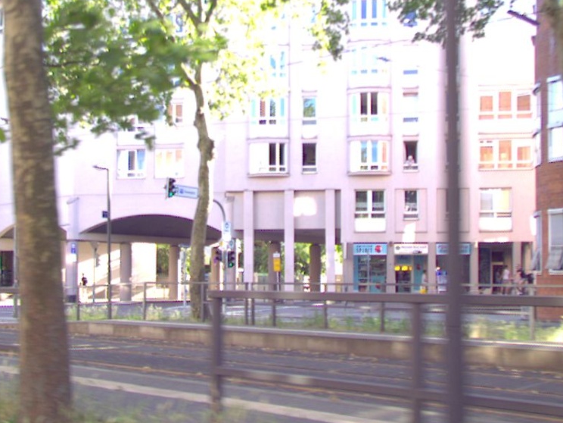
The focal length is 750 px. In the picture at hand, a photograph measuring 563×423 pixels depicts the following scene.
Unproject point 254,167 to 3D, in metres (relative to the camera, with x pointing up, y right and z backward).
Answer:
(2.44, -1.60, -44.29)

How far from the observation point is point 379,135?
1719 inches

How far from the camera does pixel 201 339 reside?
1658 cm

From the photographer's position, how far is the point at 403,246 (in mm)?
43351

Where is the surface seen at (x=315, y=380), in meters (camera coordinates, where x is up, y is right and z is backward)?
(-2.30, 0.46, -10.47)

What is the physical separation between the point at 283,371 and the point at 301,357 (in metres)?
2.24

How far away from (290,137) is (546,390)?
3538 cm

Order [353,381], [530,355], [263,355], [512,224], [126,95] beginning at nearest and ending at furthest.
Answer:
1. [126,95]
2. [353,381]
3. [530,355]
4. [263,355]
5. [512,224]

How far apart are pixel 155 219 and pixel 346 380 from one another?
126 ft

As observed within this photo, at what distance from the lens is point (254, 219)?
44636 millimetres

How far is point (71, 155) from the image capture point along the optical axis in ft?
152

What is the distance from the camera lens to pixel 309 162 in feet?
152

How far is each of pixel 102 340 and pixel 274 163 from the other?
31.2 metres

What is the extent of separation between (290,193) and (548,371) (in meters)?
32.9

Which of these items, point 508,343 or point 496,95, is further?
point 496,95

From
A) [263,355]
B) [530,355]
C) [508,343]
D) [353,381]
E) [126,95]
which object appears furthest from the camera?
[263,355]

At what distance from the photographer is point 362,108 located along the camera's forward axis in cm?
4741

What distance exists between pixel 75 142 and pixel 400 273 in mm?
21814

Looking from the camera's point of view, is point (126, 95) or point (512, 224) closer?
point (126, 95)

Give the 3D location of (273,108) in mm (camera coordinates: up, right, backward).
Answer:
(6226, -545, -47448)

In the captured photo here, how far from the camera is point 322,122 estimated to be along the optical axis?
44.4 metres

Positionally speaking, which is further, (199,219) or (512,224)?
(512,224)

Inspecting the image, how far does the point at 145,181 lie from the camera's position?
45630mm
